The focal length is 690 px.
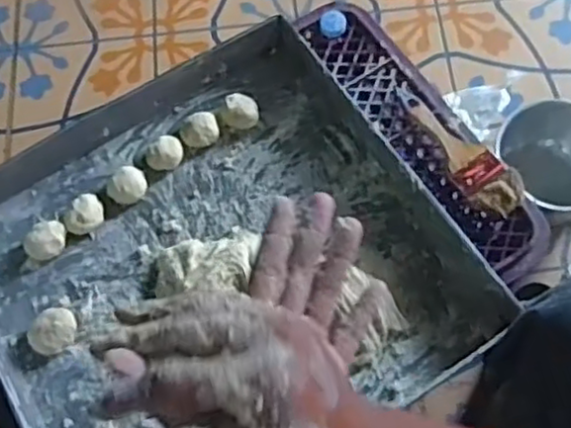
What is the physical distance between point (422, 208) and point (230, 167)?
0.224m

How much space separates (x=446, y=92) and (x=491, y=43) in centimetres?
12.1

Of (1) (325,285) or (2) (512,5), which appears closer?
(1) (325,285)

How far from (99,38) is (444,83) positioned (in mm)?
610

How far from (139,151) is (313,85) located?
0.223m

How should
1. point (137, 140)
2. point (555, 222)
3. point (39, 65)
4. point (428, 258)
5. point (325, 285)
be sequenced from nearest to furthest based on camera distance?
point (325, 285), point (428, 258), point (137, 140), point (555, 222), point (39, 65)

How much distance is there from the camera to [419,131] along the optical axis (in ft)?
2.589

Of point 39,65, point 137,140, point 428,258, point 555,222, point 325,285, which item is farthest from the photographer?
point 39,65

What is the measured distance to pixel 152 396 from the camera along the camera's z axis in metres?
0.324

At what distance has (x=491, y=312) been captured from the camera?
0.707 metres

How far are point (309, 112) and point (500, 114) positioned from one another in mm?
419

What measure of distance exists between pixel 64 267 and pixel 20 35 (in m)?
0.659

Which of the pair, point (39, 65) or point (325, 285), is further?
point (39, 65)

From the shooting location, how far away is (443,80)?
1170mm

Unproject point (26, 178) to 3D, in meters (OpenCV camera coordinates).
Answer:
(-0.297, -0.041, 0.792)

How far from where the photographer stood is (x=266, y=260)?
41.9 centimetres

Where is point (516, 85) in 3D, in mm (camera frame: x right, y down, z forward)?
(386, -215, 1147)

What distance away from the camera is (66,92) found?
1.191 metres

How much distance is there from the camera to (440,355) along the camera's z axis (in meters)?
0.693

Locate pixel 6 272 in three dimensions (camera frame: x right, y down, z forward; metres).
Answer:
(-0.311, 0.065, 0.771)

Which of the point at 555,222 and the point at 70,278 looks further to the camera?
the point at 555,222

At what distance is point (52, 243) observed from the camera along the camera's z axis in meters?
0.754

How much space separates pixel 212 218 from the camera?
778mm
